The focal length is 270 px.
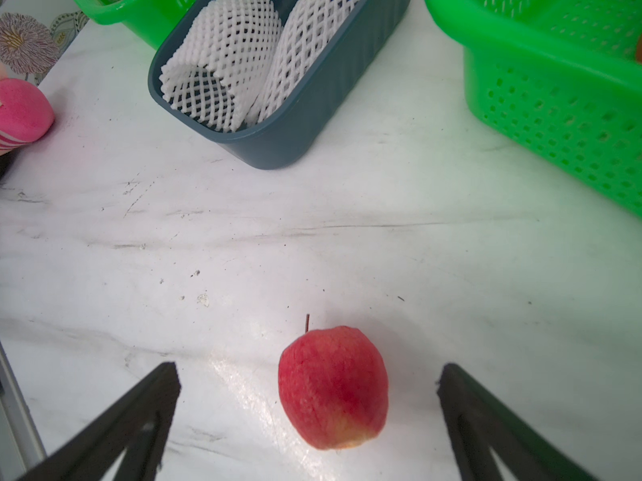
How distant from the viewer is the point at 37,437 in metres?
0.237

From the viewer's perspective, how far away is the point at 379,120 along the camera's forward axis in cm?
22.7

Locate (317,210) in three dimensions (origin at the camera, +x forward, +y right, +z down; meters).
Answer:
(0.220, -0.003, -0.023)

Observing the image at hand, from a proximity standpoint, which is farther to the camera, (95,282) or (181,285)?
(95,282)

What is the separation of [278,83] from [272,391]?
0.715 ft

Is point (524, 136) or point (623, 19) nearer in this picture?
point (524, 136)

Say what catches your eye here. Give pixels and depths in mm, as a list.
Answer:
- bare apple [333, 400]: 128 mm

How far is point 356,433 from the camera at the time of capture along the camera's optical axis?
129 millimetres

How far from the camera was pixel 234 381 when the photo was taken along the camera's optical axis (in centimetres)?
20.1

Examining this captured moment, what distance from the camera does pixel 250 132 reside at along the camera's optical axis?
0.579 ft

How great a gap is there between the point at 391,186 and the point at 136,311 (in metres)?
0.249

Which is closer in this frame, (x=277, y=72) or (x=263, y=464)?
(x=263, y=464)

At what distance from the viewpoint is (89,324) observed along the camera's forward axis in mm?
255

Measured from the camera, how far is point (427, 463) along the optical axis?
0.160m

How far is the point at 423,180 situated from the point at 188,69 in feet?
0.615

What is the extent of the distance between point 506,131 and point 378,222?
9.8 centimetres

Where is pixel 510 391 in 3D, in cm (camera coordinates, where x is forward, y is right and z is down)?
(15.9, 10.5, 7.9)

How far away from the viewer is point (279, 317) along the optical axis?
20.6cm
